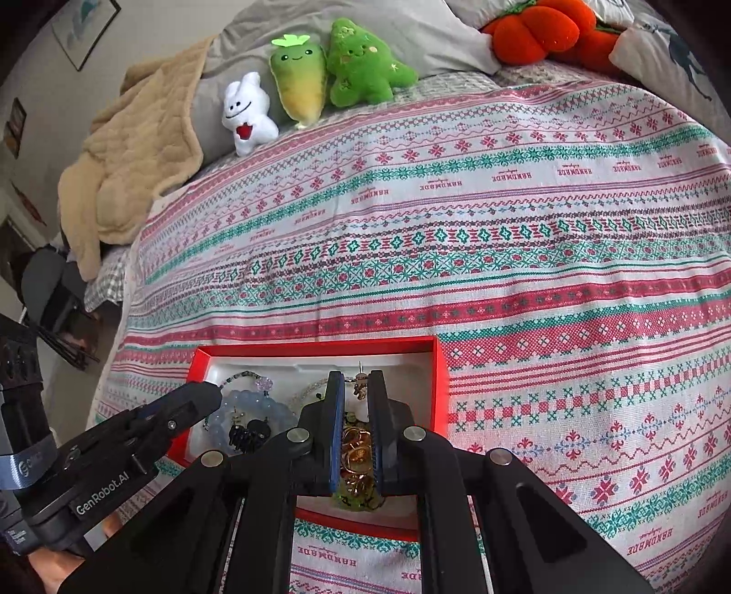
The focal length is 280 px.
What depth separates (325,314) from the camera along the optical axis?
22.0cm

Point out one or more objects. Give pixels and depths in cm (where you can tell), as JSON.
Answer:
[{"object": "bedspread", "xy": [503, 238], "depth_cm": 19.5}, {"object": "beige blanket", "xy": [133, 160]}, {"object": "small earring", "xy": [361, 386]}, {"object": "gold rings", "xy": [357, 450]}]

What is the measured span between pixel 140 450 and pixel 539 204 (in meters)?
0.32

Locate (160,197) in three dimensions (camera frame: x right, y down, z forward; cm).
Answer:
(-46.2, -26.1, 50.1)

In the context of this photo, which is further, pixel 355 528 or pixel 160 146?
pixel 160 146

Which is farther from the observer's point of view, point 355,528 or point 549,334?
point 549,334

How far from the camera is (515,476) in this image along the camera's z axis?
0.189ft

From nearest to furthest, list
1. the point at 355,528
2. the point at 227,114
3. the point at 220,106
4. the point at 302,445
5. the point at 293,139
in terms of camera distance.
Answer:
the point at 302,445 < the point at 355,528 < the point at 293,139 < the point at 227,114 < the point at 220,106

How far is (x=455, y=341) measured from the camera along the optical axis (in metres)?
0.17

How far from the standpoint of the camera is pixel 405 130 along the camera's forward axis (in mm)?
275

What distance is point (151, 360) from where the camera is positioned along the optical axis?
0.29 metres

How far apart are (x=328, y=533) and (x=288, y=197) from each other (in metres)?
0.35

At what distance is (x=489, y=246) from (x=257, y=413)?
203mm

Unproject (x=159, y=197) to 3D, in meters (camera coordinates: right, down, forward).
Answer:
(-0.465, -0.261, 0.500)

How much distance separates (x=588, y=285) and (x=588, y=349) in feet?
0.15

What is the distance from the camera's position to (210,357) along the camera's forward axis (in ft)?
0.66

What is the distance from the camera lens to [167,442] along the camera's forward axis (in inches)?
3.96

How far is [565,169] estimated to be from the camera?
0.19 meters
